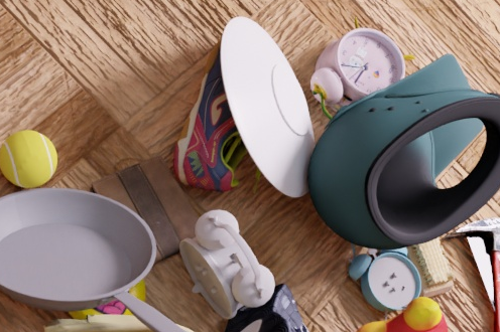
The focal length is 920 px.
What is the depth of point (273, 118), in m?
1.104
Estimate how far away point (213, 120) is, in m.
1.101
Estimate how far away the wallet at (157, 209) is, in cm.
110.2
